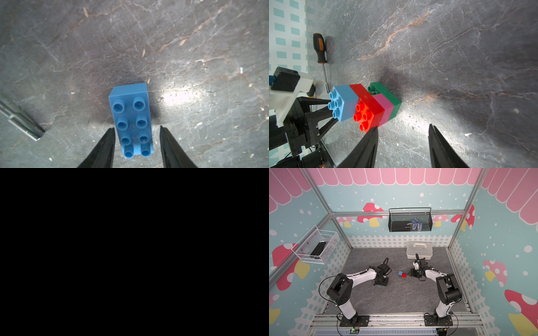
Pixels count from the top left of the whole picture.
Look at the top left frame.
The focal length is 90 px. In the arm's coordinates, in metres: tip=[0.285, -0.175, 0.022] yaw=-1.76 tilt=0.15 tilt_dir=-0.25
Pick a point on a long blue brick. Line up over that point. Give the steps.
Long blue brick: at (131, 120)
Where the gripper would land: (135, 134)
Error right in the image ≈ -0.003 m
Error up in the image ≈ 0.023 m
Image right, in the arm's axes = (cos(yaw), sin(yaw)) = (cos(-1.76), sin(-1.76)) = (-0.188, -0.982)
Image up, in the arm's axes = (-sin(yaw), cos(yaw)) = (0.982, -0.188)
Move = error right × image right + error up × image up = -0.003 × (-0.188, -0.982) + 0.023 × (0.982, -0.188) = (0.023, -0.001) m
Goal = tip + move = (0.285, -0.175) + (0.023, -0.001) = (0.308, -0.176) m
Length of the move = √(0.023² + (-0.001)²) = 0.023 m
Lined up before moving (within 0.02 m)? 0.023 ≥ 0.02, so no
